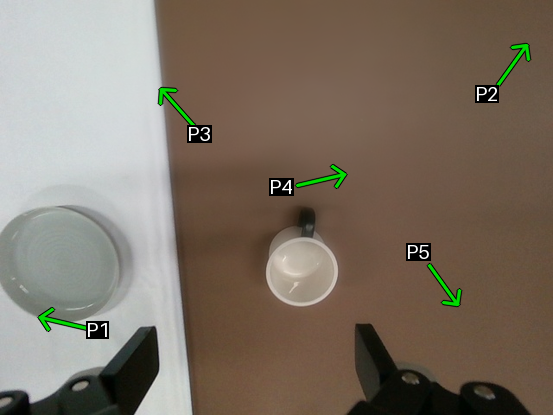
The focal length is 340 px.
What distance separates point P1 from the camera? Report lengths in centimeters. 52.1 centimeters
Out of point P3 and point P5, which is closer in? Point P3
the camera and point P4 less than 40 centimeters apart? No
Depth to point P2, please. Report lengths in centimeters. 46.2 centimeters
